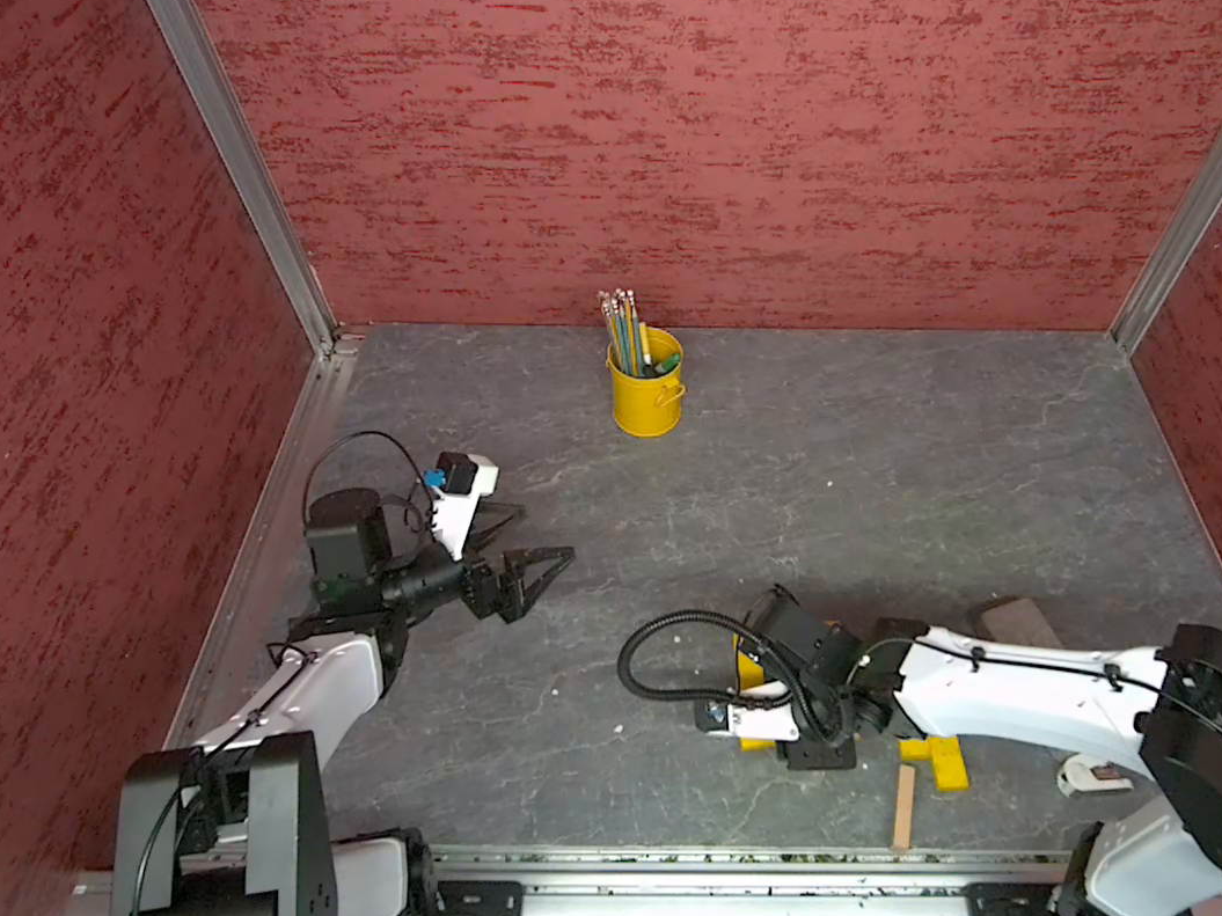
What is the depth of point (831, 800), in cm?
82.9
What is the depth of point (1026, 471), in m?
1.091
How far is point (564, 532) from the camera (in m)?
1.025
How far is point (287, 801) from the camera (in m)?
0.439
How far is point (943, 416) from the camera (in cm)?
115.2
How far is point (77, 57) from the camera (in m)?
0.770
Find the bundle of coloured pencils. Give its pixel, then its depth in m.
(629, 337), 1.043 m
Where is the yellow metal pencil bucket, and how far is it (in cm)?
(651, 407), 106.8 cm
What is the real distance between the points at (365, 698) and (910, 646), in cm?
40.5
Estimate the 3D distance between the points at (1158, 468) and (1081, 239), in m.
0.323
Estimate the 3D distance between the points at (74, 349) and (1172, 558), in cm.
119.2
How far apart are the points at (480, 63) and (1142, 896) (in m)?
0.991
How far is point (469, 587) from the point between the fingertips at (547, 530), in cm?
10.5
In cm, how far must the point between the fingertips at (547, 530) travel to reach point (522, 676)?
18.1
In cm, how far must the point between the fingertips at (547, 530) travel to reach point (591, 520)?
19.0
